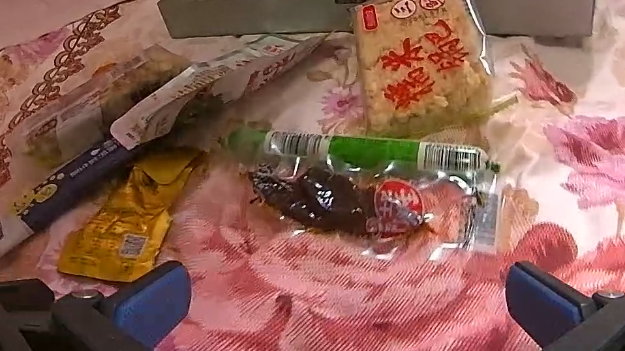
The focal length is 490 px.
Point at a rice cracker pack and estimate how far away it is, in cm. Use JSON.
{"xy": [418, 58], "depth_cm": 26.4}
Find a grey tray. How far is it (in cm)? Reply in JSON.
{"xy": [264, 8], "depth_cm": 35.9}
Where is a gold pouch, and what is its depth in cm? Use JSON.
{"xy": [123, 223], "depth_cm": 23.5}
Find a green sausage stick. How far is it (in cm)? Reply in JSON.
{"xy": [361, 148], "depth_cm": 24.0}
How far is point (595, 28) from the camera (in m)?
0.307
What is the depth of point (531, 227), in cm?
20.1
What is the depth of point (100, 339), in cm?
7.0
